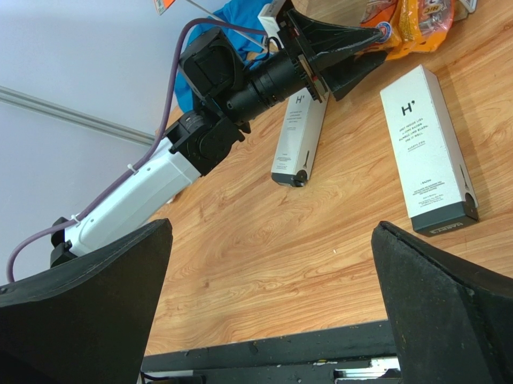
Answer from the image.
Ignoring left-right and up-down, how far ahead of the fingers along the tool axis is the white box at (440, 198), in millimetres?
123 millimetres
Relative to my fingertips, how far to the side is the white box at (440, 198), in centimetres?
right: 16.3 centimetres
